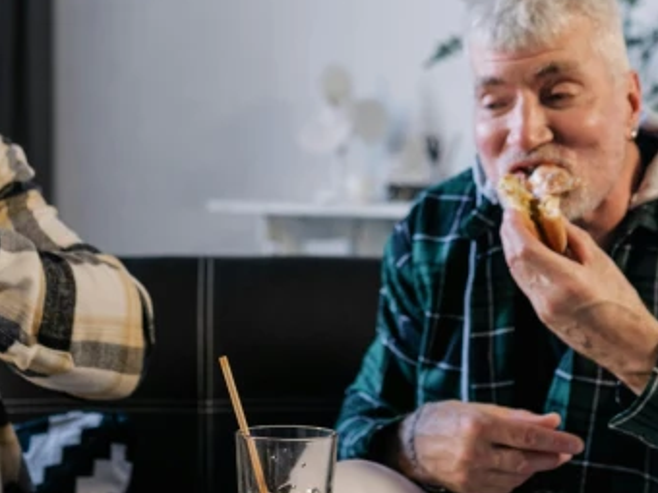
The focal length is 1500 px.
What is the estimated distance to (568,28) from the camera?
194 cm

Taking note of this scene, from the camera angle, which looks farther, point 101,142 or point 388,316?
point 101,142

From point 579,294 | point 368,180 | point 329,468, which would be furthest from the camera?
point 368,180

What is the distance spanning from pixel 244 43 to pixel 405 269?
10.0 ft

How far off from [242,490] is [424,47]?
11.1 feet

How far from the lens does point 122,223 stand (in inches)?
210

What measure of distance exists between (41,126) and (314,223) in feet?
3.92

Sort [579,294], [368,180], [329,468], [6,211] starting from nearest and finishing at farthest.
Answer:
[329,468]
[579,294]
[6,211]
[368,180]

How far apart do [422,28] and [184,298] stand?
2.47 meters

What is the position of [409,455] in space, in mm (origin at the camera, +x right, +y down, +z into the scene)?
(101, 264, 1932)

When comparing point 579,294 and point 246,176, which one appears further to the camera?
point 246,176

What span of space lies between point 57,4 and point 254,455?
429cm

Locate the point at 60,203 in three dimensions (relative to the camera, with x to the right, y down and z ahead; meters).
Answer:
(-0.98, -0.15, 5.44)

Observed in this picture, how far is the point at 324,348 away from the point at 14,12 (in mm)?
3200

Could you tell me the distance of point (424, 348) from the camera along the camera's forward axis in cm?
210

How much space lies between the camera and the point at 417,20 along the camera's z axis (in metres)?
4.68

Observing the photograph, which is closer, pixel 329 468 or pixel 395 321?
pixel 329 468

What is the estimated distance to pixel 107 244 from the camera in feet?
17.6

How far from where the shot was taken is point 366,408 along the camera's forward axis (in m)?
2.10

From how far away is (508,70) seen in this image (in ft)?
6.41

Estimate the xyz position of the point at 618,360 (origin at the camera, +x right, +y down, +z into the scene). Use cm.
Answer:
(32, 12, 169)

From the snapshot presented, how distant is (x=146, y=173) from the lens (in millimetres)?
5301

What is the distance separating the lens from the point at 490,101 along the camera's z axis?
6.51 ft
